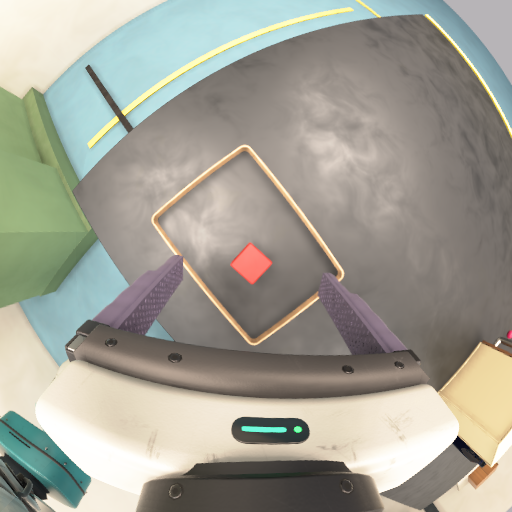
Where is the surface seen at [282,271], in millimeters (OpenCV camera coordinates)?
(35, 21, 302)

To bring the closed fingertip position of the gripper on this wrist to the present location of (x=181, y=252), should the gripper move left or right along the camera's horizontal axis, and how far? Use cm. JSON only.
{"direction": "left", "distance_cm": 9.6}

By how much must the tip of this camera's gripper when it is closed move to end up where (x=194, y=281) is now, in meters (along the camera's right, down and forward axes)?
(-0.079, 0.015, 0.090)

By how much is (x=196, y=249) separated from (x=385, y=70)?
1.530 feet

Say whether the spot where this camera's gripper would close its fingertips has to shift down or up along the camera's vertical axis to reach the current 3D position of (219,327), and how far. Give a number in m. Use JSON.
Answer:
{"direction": "down", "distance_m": 0.080}

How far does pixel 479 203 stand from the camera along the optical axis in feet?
1.023

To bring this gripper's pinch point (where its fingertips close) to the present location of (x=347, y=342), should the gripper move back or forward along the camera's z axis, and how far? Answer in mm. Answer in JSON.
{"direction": "back", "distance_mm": 69}

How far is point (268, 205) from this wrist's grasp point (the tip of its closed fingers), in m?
0.122

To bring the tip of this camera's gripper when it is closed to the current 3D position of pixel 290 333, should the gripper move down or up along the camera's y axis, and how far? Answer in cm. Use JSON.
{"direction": "down", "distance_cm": 9.1}

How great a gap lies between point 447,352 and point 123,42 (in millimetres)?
2416

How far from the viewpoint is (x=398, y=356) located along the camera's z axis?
0.075 metres

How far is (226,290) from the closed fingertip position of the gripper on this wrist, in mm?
103

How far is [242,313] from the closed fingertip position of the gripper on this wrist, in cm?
11.4

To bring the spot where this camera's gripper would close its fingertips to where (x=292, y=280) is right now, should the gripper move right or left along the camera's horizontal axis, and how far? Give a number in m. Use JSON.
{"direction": "right", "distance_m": 0.052}

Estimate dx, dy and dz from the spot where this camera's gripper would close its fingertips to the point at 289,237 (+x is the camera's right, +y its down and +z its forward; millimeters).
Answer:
(47, -43, 91)

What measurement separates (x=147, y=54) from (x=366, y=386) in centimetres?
190.4

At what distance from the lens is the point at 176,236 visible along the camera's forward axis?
0.291m

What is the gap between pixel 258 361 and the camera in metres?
0.070

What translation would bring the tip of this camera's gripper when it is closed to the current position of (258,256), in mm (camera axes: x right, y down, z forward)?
(6, -18, 61)

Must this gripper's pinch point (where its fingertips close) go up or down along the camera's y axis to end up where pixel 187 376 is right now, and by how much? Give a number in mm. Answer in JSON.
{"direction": "down", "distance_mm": 16}
